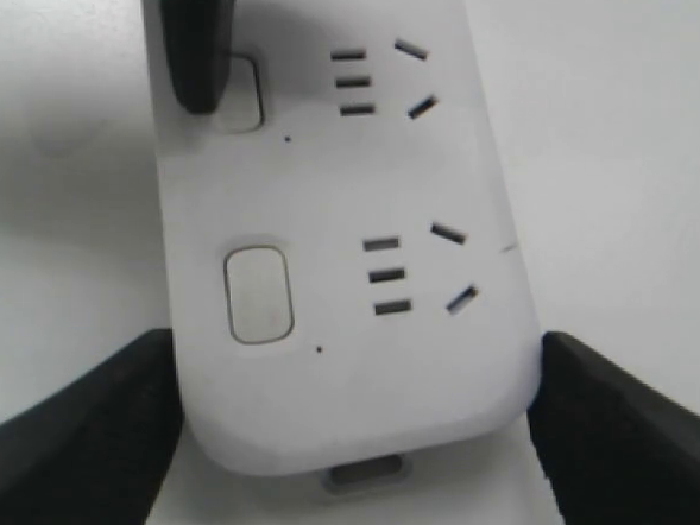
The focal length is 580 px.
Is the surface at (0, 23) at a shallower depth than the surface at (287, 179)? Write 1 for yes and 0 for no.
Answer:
0
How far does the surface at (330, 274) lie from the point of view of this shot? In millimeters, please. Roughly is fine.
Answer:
101 millimeters
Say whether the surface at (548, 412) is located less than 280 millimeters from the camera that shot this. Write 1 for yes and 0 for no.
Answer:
1
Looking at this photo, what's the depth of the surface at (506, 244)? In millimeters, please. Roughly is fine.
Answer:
110 millimeters
